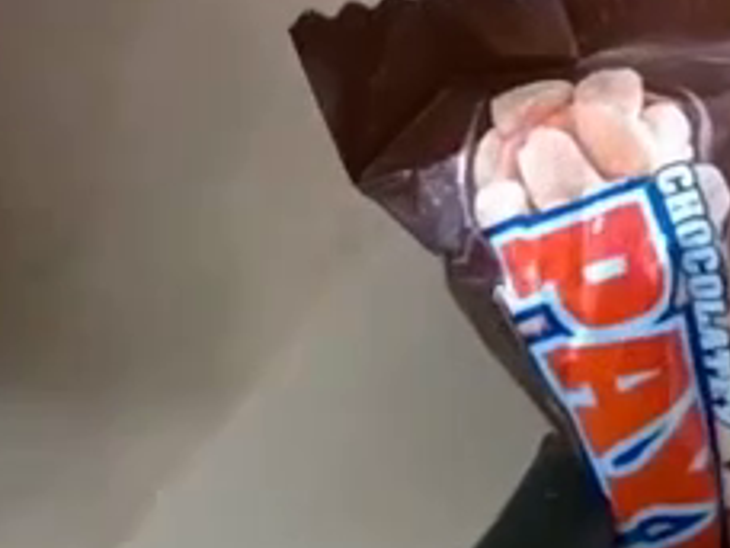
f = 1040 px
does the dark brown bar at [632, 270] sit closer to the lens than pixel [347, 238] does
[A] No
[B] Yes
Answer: B
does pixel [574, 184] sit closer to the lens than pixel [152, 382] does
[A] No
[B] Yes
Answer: B
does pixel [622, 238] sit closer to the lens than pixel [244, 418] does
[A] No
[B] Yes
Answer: B
